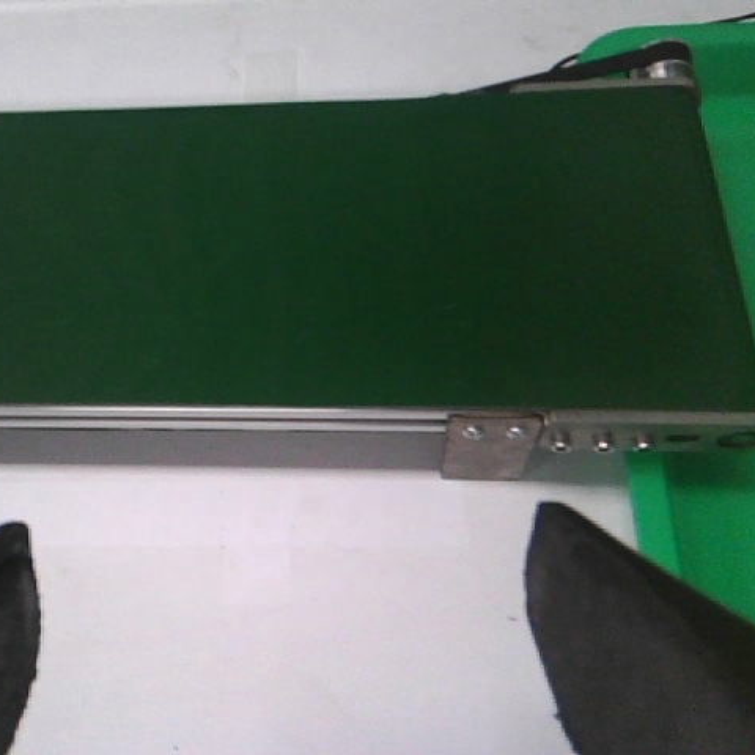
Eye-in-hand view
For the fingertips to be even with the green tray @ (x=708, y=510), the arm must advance 174 mm.
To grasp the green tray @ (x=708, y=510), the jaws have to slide right.
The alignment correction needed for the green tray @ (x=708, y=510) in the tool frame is 174 mm right and 97 mm down.
